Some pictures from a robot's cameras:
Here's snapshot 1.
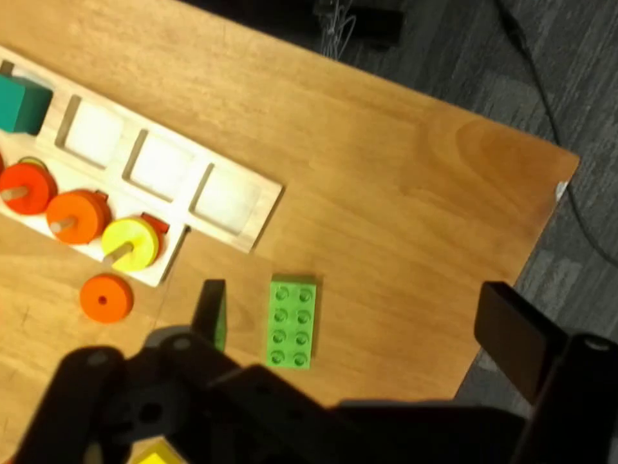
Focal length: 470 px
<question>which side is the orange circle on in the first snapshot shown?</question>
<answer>Left.</answer>
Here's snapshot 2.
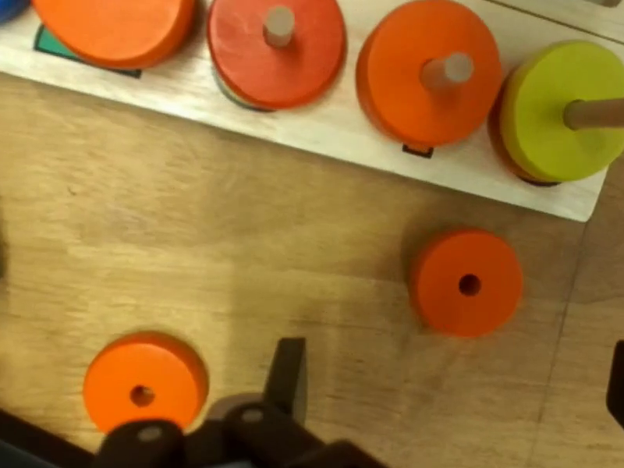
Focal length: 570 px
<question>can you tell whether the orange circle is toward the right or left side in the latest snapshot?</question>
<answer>Right.</answer>
